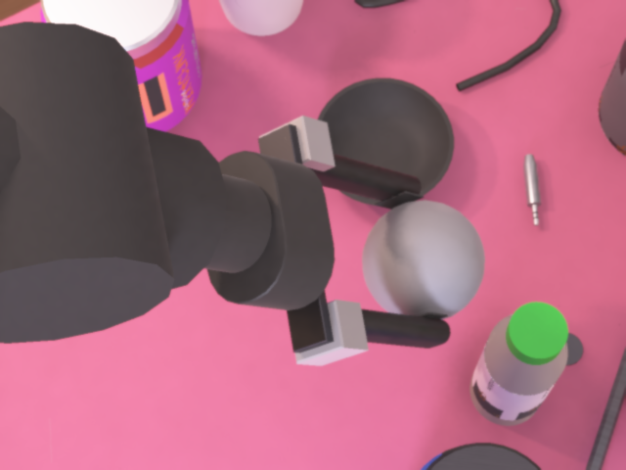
[request] Straight-line distance, the ball located at x=424, y=259 to the bottle located at x=520, y=363? (Unit: cm)
[reply] roughly 7.3 cm
[request] camera to the bottle located at x=520, y=363 longer than camera to the bowl located at x=390, y=129? Yes or no?
[reply] no
[request] Let me check the distance from the spot at x=611, y=340 to the bowl located at x=390, y=129. (Unit: cm)
[reply] roughly 19.1 cm
[request] Judge whether the spot at x=22, y=406 lies more than 50 cm away from the camera. Yes or no?
[reply] yes
[request] In this image, which is closer: the ball located at x=424, y=259 or the plug located at x=532, y=186?
[reply] the ball
[request] Along the viewing direction, how far away is the spot at x=417, y=58? (Unit: cm)
[reply] roughly 86.3 cm
[request] I'm wondering how far the plug located at x=532, y=186 is from the spot at x=343, y=302. (Unit: cm)
[reply] roughly 24.3 cm
